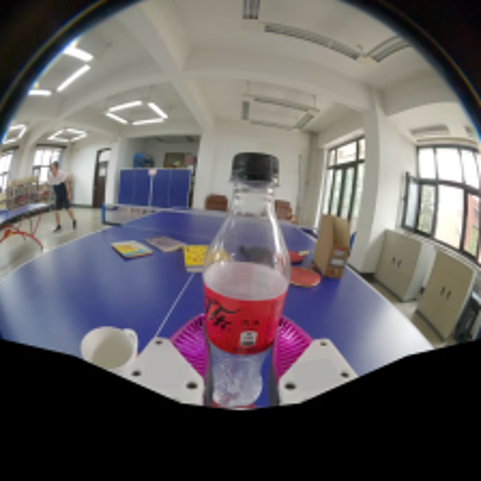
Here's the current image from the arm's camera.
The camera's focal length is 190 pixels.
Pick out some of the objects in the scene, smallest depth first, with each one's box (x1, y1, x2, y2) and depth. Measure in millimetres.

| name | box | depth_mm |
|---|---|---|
| white mug | [79, 326, 137, 376] | 201 |
| red table tennis paddle | [290, 266, 322, 288] | 698 |
| brown cardboard box | [314, 215, 350, 279] | 727 |
| yellow book | [112, 240, 152, 258] | 770 |
| yellow book | [183, 245, 208, 273] | 778 |
| gray book | [146, 236, 185, 251] | 912 |
| red table tennis paddle | [290, 251, 309, 264] | 951 |
| blue partition panel | [118, 170, 135, 204] | 5862 |
| brown chair | [204, 195, 228, 210] | 5879 |
| blue partition panel | [170, 170, 191, 206] | 5921 |
| blue partition panel | [150, 170, 172, 208] | 5926 |
| brown chair | [275, 200, 292, 221] | 6022 |
| blue partition panel | [131, 170, 150, 206] | 6033 |

